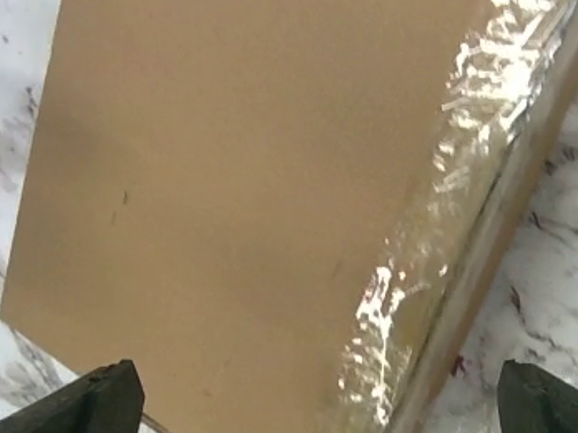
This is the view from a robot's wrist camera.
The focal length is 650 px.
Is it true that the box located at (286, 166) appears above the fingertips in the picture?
yes

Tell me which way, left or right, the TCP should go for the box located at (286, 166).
left

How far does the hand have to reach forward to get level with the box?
8.2 cm

